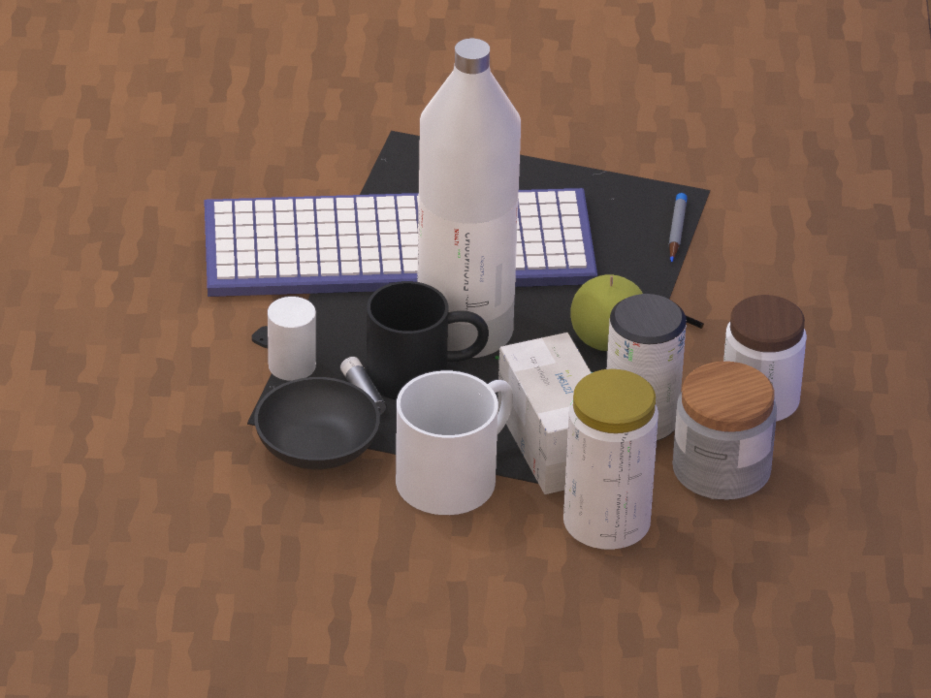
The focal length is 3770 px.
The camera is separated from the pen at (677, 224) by twelve feet.
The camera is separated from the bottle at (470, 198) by eleven feet.
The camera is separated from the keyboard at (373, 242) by eleven feet.
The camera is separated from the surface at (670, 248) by eleven feet.
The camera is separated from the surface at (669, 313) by eleven feet.
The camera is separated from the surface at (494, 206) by eleven feet.
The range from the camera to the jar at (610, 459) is ten feet.
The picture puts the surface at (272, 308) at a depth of eleven feet.
